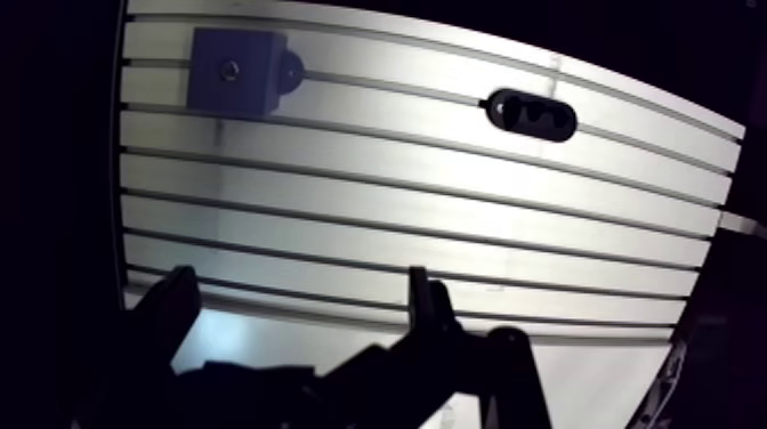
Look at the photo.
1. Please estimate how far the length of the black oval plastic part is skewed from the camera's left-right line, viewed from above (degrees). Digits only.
9
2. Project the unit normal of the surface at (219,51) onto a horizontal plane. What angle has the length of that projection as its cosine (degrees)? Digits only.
90
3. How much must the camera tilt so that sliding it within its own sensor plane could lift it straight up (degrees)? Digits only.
70
